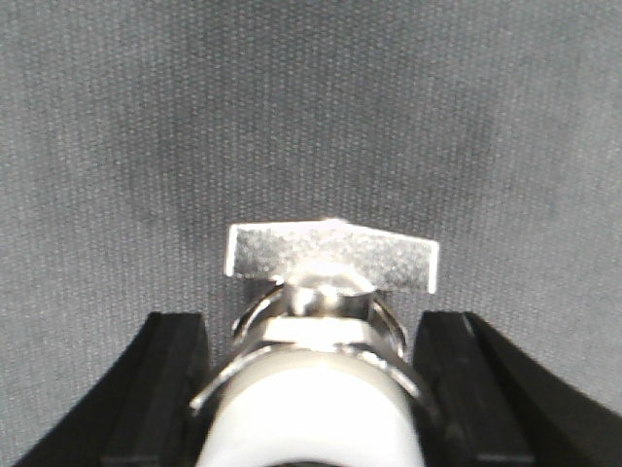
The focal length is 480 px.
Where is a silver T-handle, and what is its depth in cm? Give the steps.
Location: (330, 253)
Endpoints: (226, 243), (437, 261)
Apparent size = √((437 − 226)² + (261 − 243)²) = 212 px
Physical size ≈ 5.0 cm
Depth = focal length × physical size ÷ apparent size = 480 × 5.0 ÷ 212 = 11.3 cm
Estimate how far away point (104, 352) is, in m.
0.18
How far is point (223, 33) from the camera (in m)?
0.15
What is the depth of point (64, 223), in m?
0.17
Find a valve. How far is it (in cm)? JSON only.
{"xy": [311, 410], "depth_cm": 7.8}
